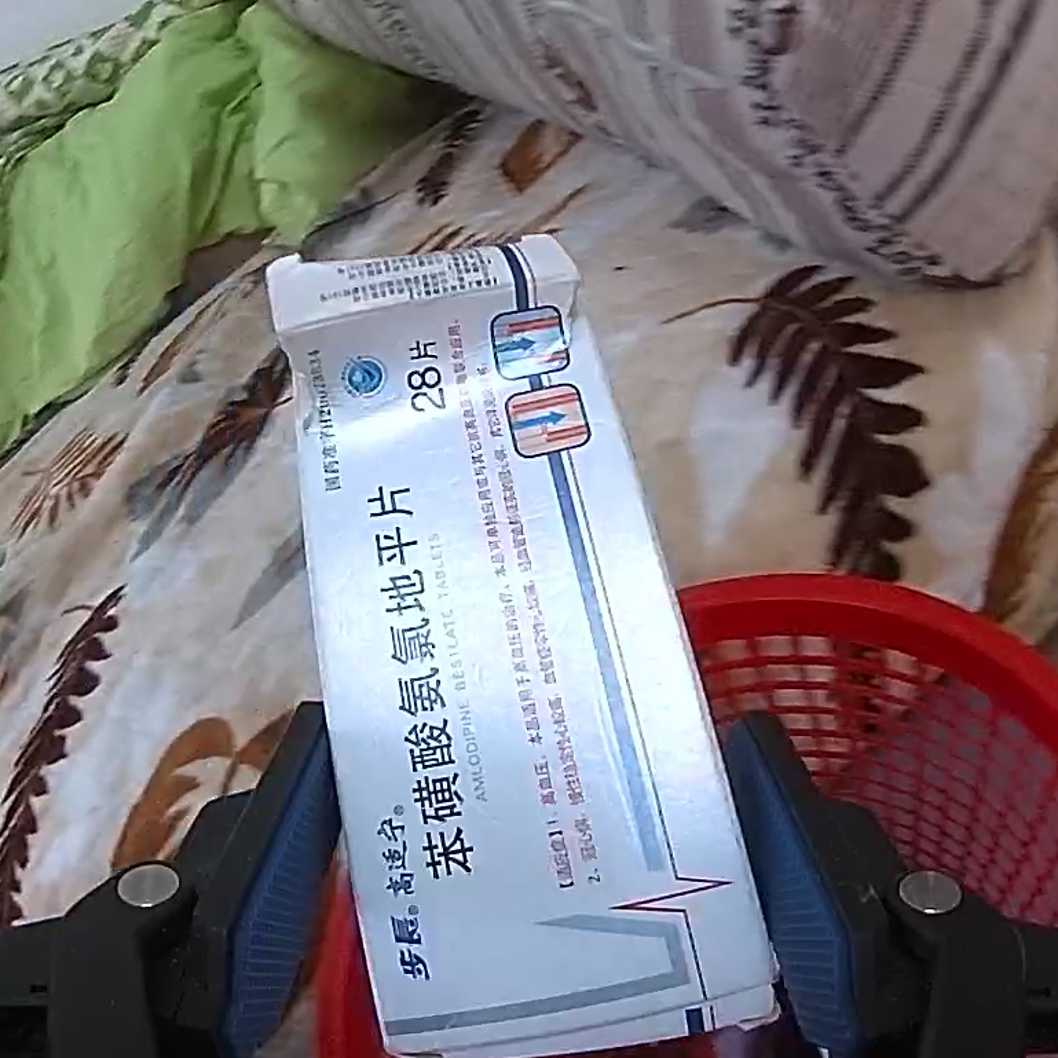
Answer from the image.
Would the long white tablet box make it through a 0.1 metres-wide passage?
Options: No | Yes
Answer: Yes
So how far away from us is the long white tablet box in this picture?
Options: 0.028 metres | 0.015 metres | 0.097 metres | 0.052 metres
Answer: 0.097 metres
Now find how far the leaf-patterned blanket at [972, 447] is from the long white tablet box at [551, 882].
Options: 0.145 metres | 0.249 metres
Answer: 0.249 metres
